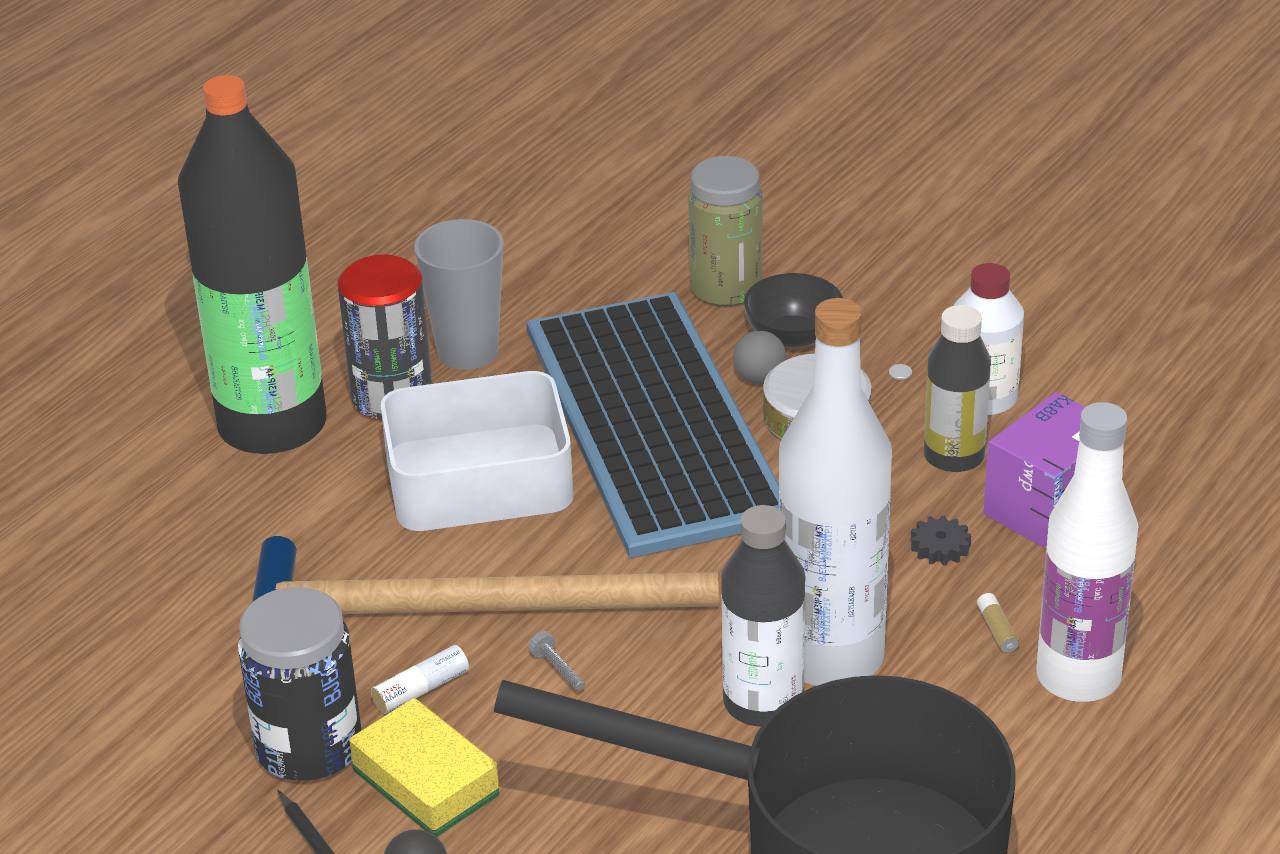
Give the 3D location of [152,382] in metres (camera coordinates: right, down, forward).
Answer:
(-0.399, -0.036, 2.225)

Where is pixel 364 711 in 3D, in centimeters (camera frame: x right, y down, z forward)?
(-19.4, 20.1, 191.8)

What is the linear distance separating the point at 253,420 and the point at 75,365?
0.208 m

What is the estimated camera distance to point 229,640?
6.494 feet

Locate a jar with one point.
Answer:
(725,230)

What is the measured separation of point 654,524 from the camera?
2041 mm

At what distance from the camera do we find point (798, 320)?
2.259 metres

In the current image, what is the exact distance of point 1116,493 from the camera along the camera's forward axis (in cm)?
180.9

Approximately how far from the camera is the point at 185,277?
7.680 feet

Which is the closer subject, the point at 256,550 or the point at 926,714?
the point at 926,714

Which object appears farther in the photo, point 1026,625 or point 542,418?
point 542,418

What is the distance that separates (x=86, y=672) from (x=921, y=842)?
2.012 feet

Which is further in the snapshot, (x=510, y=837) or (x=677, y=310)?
(x=677, y=310)

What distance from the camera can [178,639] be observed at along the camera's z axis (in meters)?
1.982

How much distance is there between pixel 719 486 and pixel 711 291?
0.820 ft

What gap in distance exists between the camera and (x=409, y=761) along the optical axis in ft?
6.014

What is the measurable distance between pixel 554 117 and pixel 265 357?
0.537 meters

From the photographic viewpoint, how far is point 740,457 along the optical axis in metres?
2.100
